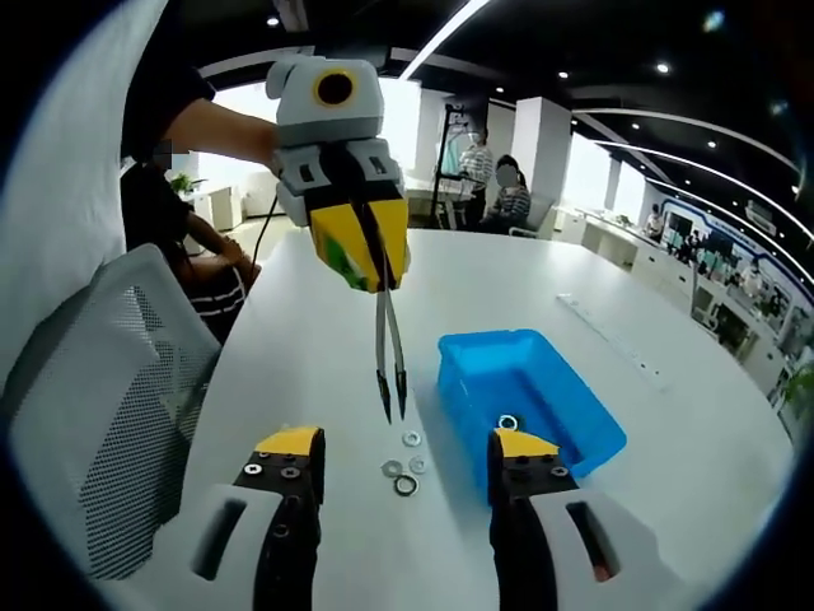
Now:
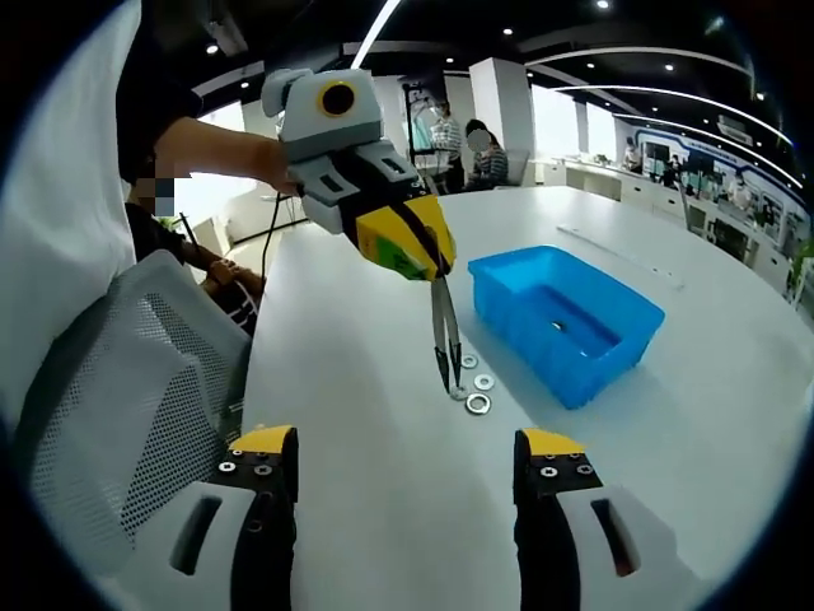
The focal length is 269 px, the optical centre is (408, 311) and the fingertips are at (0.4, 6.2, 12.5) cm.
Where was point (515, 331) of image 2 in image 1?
[467, 421]
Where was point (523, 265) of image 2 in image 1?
[500, 347]
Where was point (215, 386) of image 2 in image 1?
[180, 383]
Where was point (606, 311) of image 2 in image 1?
[570, 416]
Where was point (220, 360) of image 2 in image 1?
[188, 359]
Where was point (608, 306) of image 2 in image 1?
[574, 412]
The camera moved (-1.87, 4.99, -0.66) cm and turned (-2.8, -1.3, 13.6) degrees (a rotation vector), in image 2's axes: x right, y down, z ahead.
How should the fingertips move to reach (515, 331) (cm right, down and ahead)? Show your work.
Match in image 1: (467, 421)
Lens distortion: too large to triangulate
Depth by eye ≈ 21.1 cm
Right of the camera ≈ 8.9 cm
Down from the camera ≈ 1.7 cm
Offset = (right, down, depth) - fingertips = (8.9, 1.7, 21.1) - (0.4, 6.2, 12.5) = (8.5, -4.5, 8.6) cm
Would the fingertips close on that exact spot? no
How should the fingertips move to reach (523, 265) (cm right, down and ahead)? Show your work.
Match in image 1: (500, 347)
Lens distortion: too large to triangulate
Depth by eye ≈ 27.7 cm
Right of the camera ≈ 12.7 cm
Down from the camera ≈ -5.1 cm
Offset = (right, down, depth) - fingertips = (12.7, -5.1, 27.7) - (0.4, 6.2, 12.5) = (12.3, -11.3, 15.2) cm
Would the fingertips close on that exact spot? no
